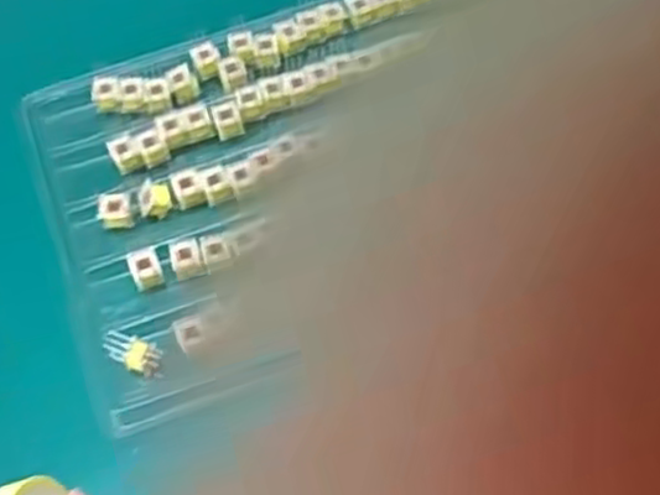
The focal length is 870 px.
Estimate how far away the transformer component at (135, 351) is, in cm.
40.7
